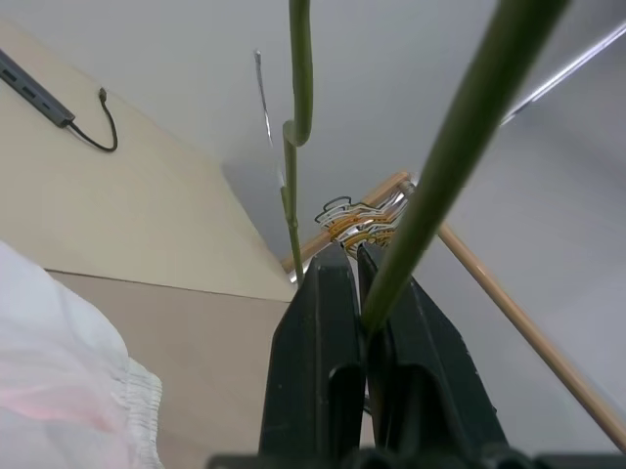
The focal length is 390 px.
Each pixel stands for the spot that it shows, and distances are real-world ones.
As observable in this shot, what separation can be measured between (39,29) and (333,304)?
618mm

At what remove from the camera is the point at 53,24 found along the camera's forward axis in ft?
1.616

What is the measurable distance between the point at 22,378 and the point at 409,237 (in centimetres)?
22.0

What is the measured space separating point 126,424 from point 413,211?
24.8 centimetres

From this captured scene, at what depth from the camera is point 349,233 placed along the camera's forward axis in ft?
2.257

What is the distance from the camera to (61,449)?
186 mm

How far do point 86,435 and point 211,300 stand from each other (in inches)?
10.08

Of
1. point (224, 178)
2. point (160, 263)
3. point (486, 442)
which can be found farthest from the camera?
point (224, 178)

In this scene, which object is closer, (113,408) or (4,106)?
(113,408)

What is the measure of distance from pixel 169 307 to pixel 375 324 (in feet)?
1.134

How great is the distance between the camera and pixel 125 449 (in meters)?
0.222

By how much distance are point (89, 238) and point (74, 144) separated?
15.9 centimetres

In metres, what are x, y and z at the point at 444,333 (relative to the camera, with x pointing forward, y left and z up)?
(0.066, -0.022, -0.017)

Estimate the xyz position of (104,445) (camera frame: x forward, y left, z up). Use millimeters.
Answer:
(209, 116, -115)

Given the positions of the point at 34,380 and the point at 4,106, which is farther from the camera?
the point at 4,106

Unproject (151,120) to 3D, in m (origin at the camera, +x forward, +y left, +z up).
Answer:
(0.703, 0.299, 0.214)

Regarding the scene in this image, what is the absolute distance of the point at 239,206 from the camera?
2.928 ft

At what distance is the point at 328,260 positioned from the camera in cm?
8.6

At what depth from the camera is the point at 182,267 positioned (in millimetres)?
451

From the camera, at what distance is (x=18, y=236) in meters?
0.273

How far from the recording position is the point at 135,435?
0.236 m

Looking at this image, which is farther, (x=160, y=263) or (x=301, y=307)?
(x=160, y=263)

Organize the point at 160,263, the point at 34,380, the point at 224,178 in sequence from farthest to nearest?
the point at 224,178, the point at 160,263, the point at 34,380
